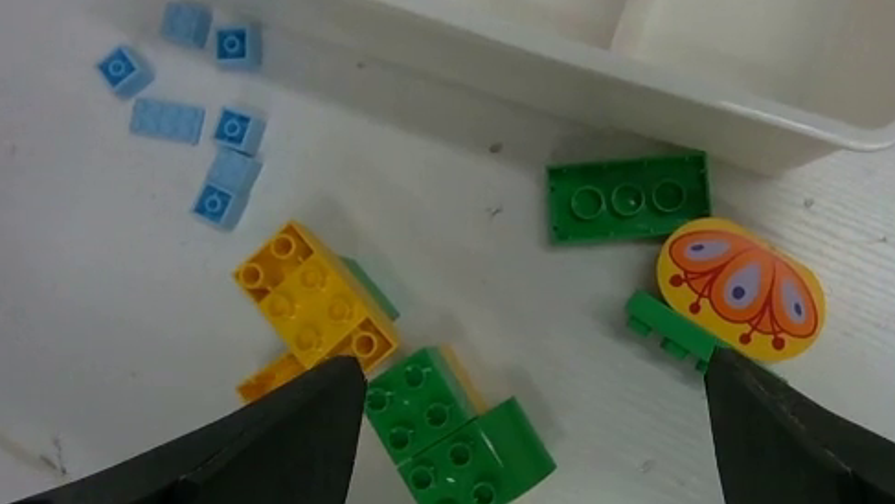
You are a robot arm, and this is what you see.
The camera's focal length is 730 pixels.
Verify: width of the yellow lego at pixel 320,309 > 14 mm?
yes
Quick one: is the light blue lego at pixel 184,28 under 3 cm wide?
yes
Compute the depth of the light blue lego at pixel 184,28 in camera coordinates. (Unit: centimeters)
31.0 cm
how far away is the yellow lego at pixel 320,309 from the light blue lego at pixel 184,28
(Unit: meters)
0.146 m
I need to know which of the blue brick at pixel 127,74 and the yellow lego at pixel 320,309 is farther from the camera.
the blue brick
